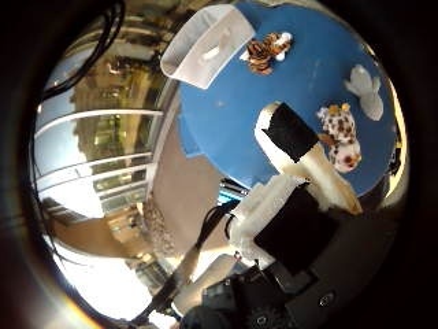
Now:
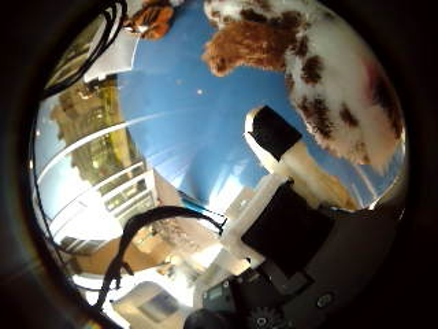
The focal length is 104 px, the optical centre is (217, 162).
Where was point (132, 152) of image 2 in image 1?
[140, 141]
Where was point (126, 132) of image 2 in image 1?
[141, 119]
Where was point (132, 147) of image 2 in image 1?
[141, 135]
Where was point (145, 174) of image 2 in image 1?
[149, 165]
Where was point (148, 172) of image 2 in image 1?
[152, 163]
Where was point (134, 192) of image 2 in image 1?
[129, 180]
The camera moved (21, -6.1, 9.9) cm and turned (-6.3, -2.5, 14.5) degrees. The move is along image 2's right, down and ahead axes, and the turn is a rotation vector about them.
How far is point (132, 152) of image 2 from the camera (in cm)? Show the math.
In image 1: (140, 141)
Lens distortion: too large to triangulate
Depth by eye ≈ 183.2 cm
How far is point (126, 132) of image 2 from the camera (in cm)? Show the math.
In image 1: (141, 119)
Lens distortion: too large to triangulate
Depth by eye ≈ 147.5 cm
